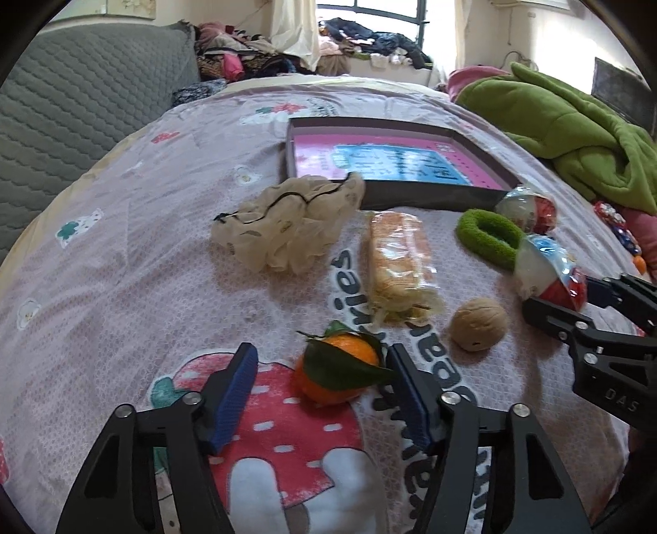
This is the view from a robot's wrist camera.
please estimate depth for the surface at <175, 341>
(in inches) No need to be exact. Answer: 5
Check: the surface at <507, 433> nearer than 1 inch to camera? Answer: Nope.
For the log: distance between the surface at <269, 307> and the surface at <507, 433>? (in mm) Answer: 136
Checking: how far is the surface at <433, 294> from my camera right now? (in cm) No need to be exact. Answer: 14
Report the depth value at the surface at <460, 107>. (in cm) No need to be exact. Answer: 61
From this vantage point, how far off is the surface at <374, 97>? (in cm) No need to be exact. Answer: 59
